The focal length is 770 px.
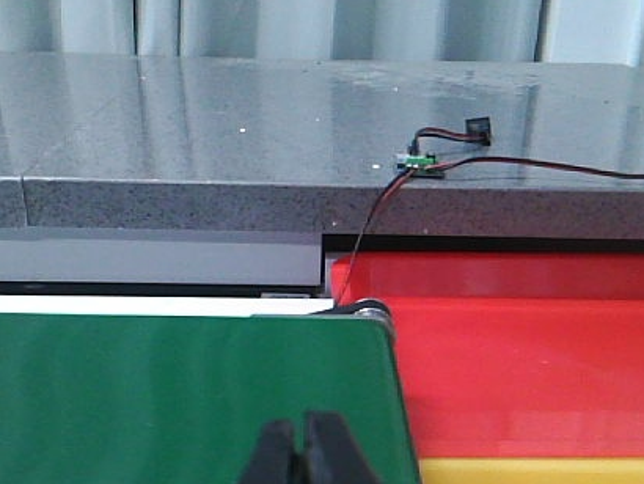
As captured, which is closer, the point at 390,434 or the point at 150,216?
the point at 390,434

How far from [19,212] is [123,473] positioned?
322 millimetres

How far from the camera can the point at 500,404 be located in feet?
1.558

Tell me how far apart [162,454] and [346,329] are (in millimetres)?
132

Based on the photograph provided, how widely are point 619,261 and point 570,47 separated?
2.154ft

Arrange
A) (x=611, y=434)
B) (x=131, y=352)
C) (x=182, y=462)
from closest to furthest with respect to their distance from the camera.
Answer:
(x=182, y=462)
(x=131, y=352)
(x=611, y=434)

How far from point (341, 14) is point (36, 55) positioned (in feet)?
1.428

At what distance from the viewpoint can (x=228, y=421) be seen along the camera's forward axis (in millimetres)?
331

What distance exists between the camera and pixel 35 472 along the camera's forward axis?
0.297 metres

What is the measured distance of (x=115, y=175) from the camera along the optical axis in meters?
0.570

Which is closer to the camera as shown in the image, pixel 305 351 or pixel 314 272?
pixel 305 351

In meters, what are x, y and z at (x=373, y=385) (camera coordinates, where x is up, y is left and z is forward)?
(-0.067, -0.024, 0.360)

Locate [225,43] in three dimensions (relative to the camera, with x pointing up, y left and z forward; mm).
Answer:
(290, 142, 1139)

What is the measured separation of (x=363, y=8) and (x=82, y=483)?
3.169 feet

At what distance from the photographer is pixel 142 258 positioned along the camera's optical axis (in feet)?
1.953

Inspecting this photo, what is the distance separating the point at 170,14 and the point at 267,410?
35.27 inches

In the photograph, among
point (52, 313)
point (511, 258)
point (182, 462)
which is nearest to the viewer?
point (182, 462)

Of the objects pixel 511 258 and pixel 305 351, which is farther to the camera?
pixel 511 258

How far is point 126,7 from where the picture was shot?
1.113 m

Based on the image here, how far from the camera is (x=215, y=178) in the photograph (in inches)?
22.48

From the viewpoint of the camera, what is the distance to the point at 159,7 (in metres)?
1.110

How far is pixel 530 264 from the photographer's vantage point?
59.8 centimetres

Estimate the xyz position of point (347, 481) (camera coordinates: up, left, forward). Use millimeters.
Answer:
(-28, -3, 91)
